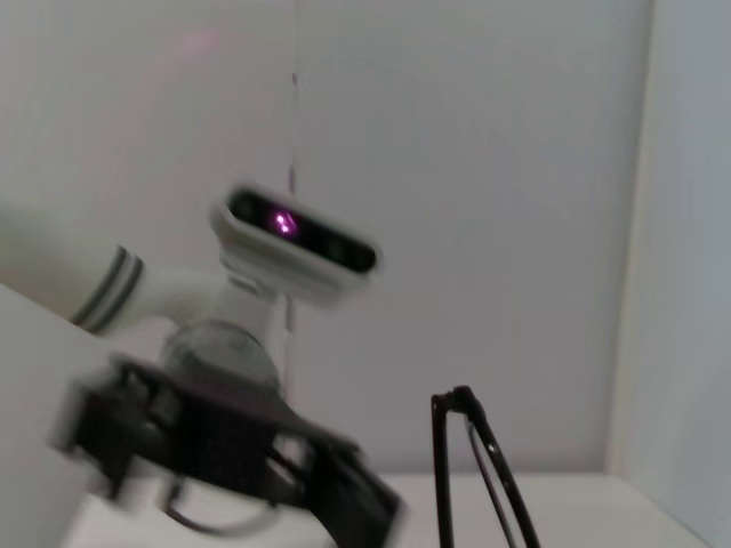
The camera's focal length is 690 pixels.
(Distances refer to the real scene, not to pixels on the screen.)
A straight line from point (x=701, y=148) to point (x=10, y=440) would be 727 millimeters long.
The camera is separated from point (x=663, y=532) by 658 millimeters.
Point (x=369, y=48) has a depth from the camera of 677 millimeters.
